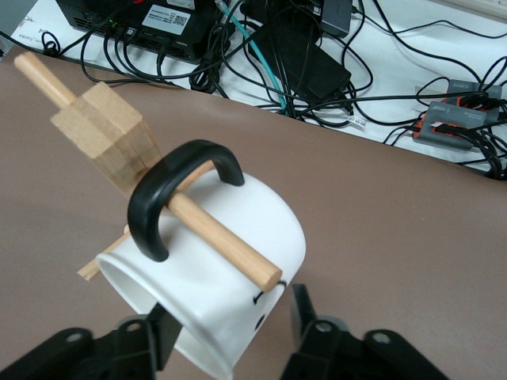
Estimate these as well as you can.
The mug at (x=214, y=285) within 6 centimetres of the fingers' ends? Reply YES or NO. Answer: YES
